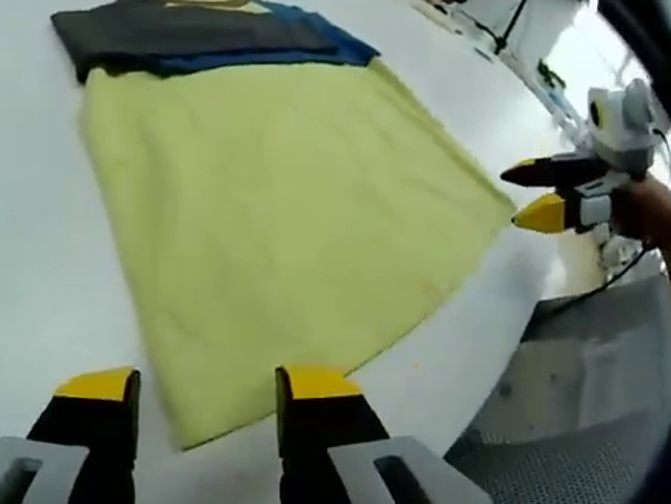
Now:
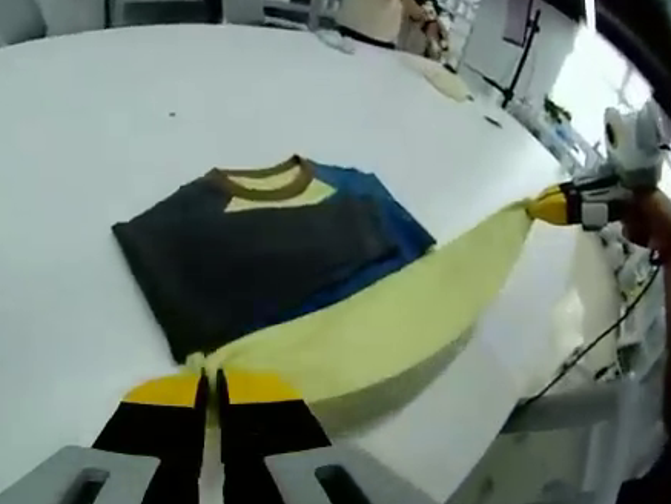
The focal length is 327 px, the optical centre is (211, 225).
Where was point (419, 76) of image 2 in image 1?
[407, 4]
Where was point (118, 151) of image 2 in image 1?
[72, 8]
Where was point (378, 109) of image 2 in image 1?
[360, 9]
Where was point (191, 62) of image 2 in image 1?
out of view
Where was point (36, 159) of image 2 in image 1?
out of view
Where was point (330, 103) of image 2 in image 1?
out of view
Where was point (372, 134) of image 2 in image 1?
[352, 21]
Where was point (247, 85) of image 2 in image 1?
out of view
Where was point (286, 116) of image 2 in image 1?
out of view
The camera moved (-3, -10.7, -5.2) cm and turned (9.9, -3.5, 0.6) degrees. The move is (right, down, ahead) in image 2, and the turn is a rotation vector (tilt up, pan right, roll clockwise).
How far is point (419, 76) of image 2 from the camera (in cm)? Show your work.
Same point in image 1: (407, 4)
Lens distortion: too large to triangulate
Depth by eye ~ 100.5 cm
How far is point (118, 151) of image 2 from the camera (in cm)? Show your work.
Same point in image 1: (72, 8)
Lens distortion: too large to triangulate
Depth by eye ~ 40.6 cm
